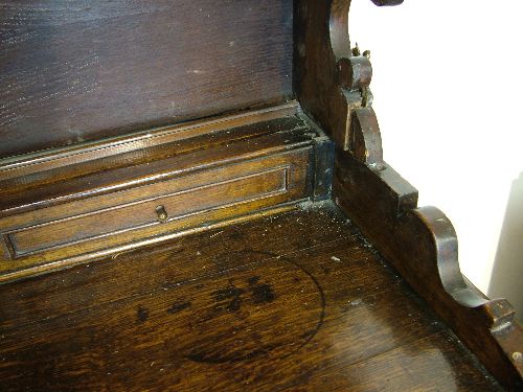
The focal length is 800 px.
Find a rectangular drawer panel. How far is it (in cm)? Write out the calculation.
Position in the image: (145, 211)
Edges: (9, 247), (286, 178)
Size in the image = √((286 - 9)² + (247 - 178)²) = 285 px
Physical size ≈ 36.0 cm
Distance from the camera = focal length × physical size / size in the image = 800 × 36.0 / 285 = 101.1 cm
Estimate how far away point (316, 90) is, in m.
1.057
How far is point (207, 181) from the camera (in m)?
1.025
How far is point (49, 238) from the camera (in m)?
0.988
